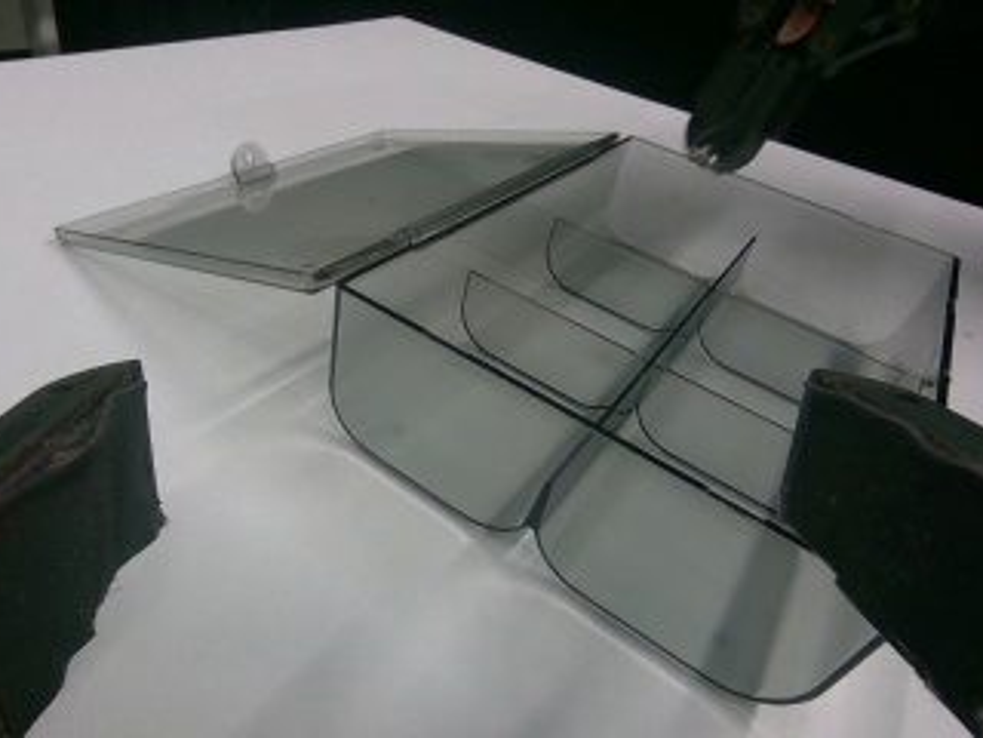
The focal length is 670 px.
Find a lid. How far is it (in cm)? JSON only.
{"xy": [302, 219], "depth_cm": 26.5}
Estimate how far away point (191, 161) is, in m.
0.294
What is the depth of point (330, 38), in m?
0.502
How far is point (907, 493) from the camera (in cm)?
7.2
